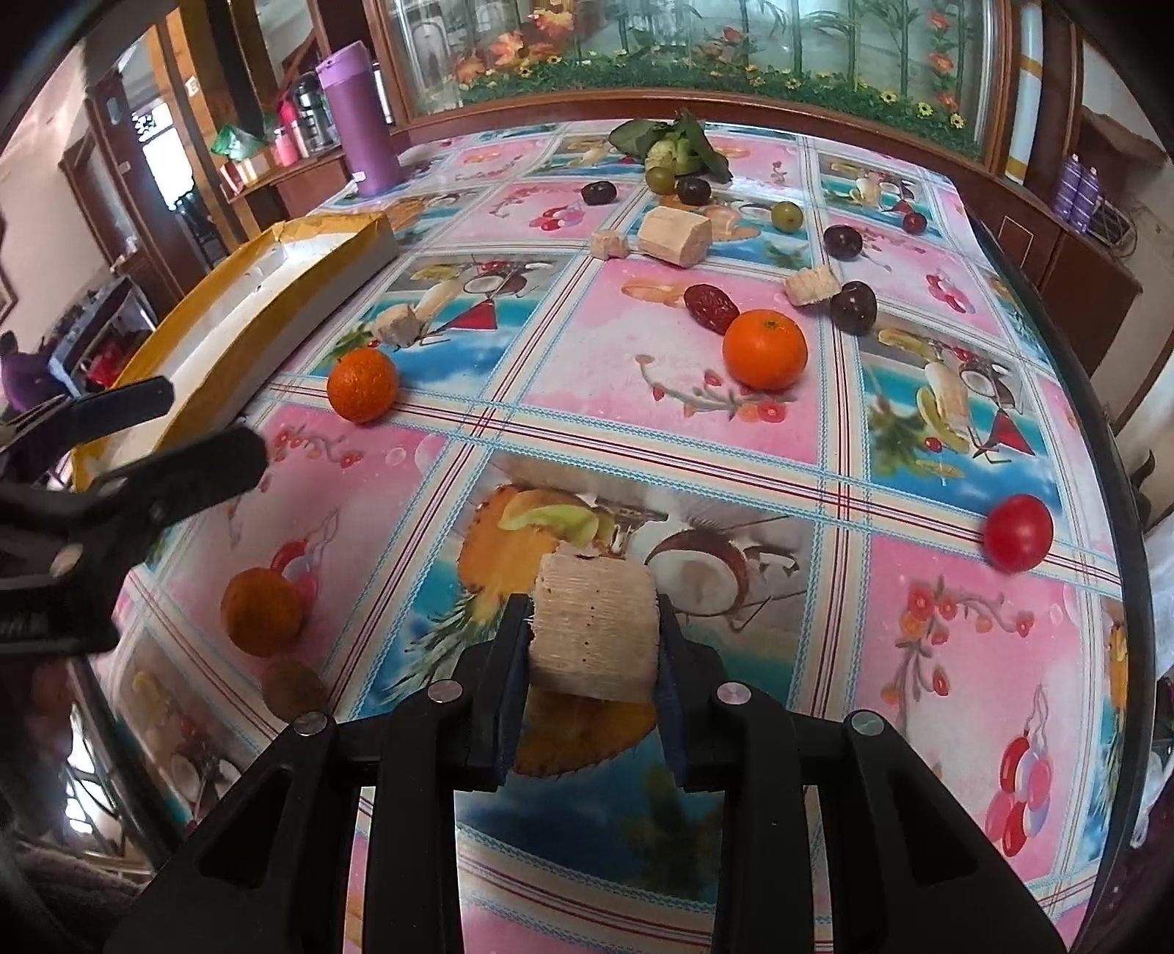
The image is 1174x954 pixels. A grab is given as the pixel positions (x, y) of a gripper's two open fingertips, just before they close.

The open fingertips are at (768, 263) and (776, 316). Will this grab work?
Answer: No

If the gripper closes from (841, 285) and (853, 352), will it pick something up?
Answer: Yes

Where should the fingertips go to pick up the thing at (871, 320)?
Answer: [[760, 285], [894, 335]]

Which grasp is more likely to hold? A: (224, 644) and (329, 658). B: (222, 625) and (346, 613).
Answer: B

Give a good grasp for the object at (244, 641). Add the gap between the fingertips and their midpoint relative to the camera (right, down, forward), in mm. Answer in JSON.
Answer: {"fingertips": [[252, 685], [302, 559]], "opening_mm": 54, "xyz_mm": [-114, 49, 134]}

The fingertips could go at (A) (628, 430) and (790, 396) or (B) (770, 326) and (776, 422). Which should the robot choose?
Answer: B

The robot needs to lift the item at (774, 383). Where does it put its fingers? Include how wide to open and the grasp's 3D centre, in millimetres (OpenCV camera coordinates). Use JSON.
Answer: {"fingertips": [[688, 377], [824, 355]], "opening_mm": 68, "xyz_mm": [75, -53, 175]}

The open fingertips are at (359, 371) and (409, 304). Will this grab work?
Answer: Yes

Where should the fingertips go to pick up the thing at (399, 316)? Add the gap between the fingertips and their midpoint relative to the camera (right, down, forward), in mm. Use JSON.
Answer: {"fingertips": [[361, 354], [437, 315]], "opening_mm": 47, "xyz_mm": [-101, -85, 223]}

